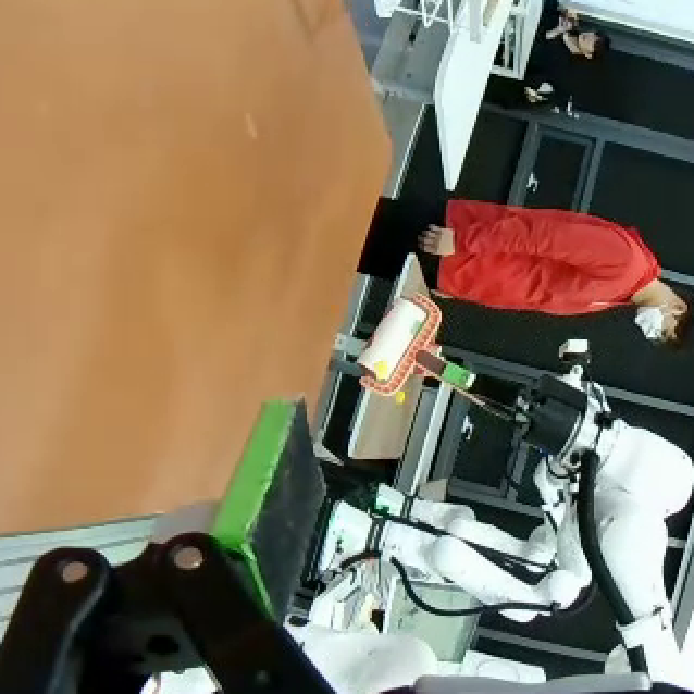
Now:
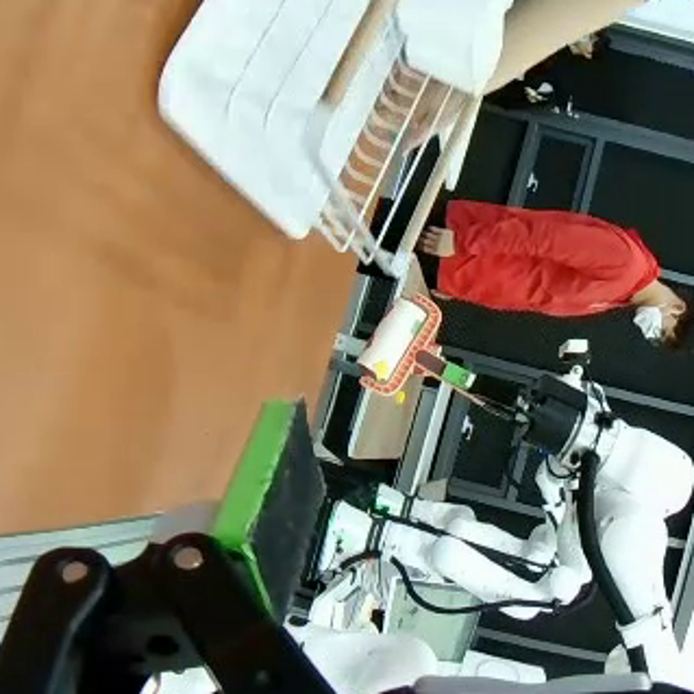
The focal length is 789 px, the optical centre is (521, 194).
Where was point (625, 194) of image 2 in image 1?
[625, 194]
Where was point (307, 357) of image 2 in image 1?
[308, 357]
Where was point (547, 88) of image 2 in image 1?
[547, 88]
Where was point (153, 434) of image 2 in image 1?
[155, 432]
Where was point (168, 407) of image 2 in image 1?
[170, 406]
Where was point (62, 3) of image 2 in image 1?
out of view
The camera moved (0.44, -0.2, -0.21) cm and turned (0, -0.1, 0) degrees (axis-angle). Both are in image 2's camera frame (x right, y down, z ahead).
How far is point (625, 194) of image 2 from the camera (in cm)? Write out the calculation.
In image 1: (625, 194)
Lens distortion: small
With the camera's turn undone = (625, 194) rotated by (0, 0.1, 0) degrees = (626, 194)
Parallax in x = 626 - 625 = 1 px, too small to triangulate
Estimated depth ≈ 384.3 cm
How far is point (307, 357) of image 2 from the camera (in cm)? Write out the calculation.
In image 1: (308, 357)
Lens distortion: too large to triangulate
Estimated depth ≈ 105.5 cm
